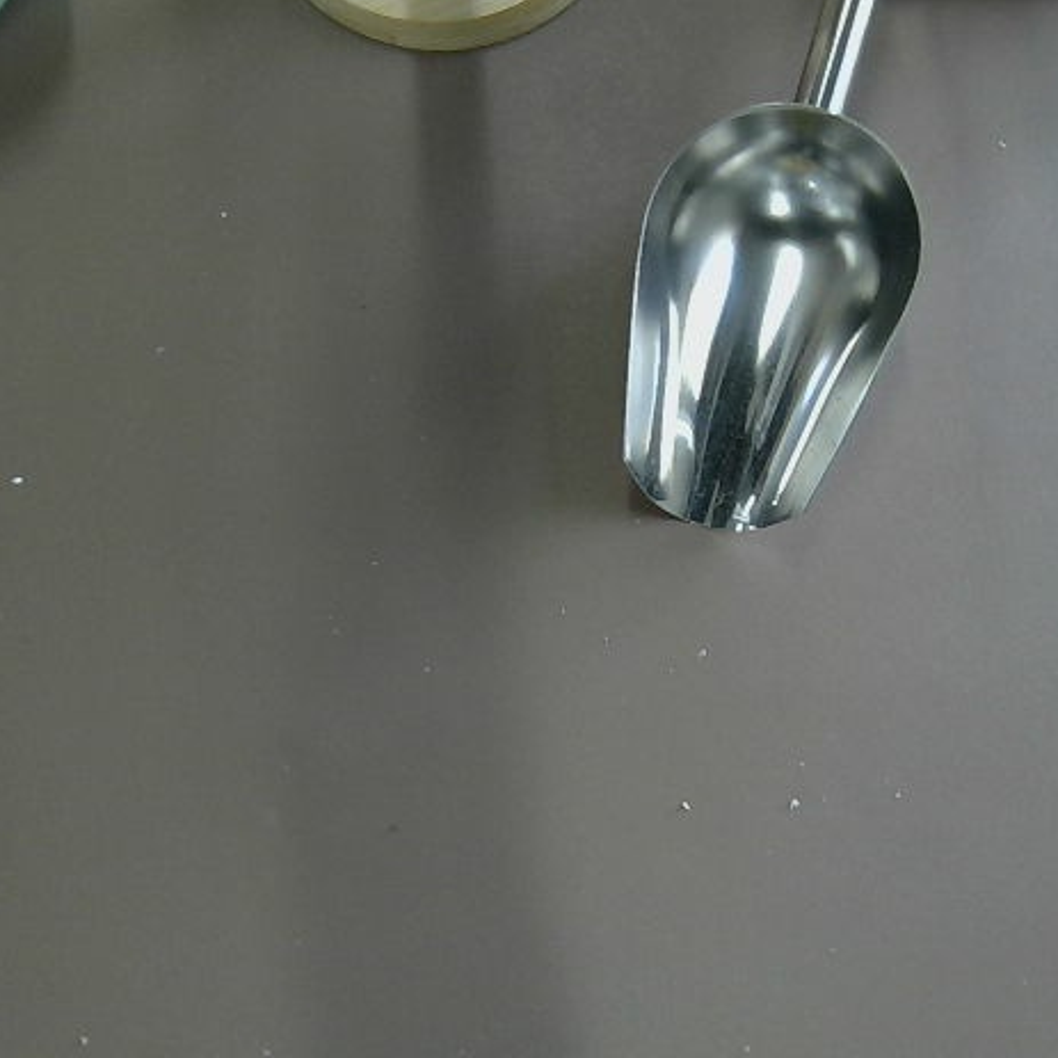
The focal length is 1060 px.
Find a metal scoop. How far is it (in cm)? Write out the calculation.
Position in the image: (780, 245)
Opposite edges: (644, 226), (916, 258)
Size in pixels = sqrt((916 - 644)^2 + (258 - 226)^2) = 274 px
True size ≈ 9.6 cm
Distance = focal length * true size / size in pixels = 1060 * 9.6 / 274 = 37.1 cm
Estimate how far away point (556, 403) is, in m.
0.402
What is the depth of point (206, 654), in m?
0.391
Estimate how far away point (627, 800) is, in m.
0.388
